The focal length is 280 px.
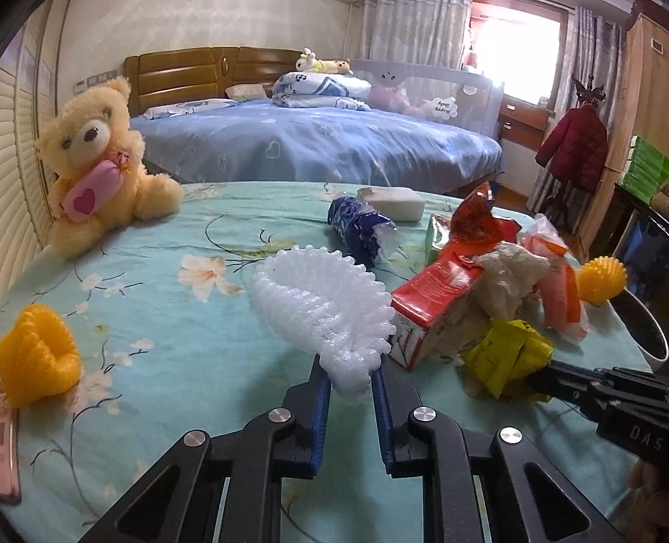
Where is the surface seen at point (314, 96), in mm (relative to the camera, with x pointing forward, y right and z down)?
(1509, -136, -1068)

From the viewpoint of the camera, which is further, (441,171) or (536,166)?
(536,166)

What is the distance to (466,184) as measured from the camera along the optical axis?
100.5 cm

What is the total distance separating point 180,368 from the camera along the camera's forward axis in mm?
146

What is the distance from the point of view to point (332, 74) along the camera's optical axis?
152.8cm

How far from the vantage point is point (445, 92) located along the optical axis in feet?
5.452

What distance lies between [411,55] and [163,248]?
9.863 feet

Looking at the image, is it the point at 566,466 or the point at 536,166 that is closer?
the point at 566,466

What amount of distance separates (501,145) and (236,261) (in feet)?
9.131

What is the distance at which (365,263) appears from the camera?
23.6 centimetres

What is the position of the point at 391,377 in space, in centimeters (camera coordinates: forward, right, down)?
(8.8, 1.8, 3.5)

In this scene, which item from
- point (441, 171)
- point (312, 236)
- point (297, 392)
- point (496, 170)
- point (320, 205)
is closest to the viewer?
point (297, 392)

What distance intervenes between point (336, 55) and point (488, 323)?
3.339 metres

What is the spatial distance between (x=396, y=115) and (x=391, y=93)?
1.462ft

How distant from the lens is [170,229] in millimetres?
275

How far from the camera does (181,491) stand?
40 mm

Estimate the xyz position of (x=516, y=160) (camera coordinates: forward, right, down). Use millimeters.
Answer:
(2113, 1650, -1063)

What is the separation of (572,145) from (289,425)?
2.354 metres

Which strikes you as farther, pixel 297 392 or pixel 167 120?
pixel 167 120

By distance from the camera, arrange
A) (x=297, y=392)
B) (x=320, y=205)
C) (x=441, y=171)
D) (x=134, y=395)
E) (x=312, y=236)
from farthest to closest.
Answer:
(x=441, y=171)
(x=320, y=205)
(x=312, y=236)
(x=134, y=395)
(x=297, y=392)

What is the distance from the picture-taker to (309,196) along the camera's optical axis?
1.172ft

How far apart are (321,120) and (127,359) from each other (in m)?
0.549

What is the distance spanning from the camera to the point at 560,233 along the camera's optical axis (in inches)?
70.75
